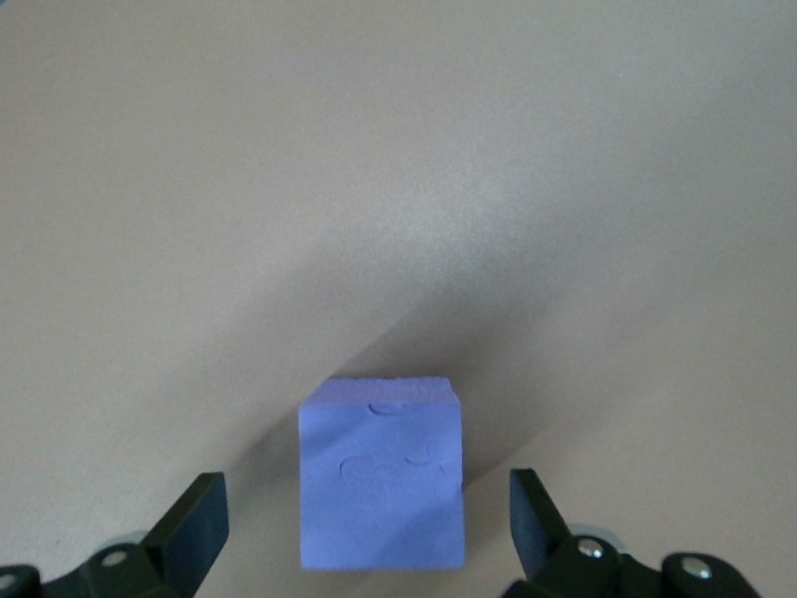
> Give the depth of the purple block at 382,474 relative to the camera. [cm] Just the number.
17.4
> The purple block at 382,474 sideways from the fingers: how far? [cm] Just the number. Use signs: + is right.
0.4
